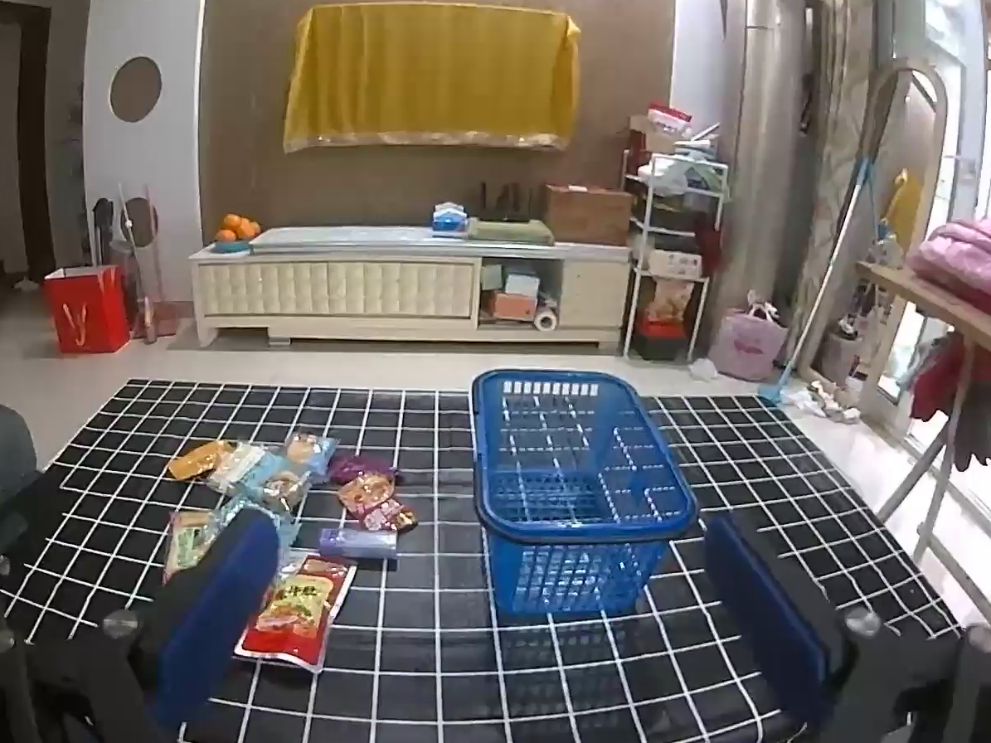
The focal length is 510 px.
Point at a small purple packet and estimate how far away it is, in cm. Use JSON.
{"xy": [343, 468], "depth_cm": 58.0}
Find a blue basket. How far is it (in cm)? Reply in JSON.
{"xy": [582, 497], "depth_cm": 57.5}
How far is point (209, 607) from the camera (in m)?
0.078
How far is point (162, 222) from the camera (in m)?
1.881
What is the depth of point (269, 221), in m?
1.997
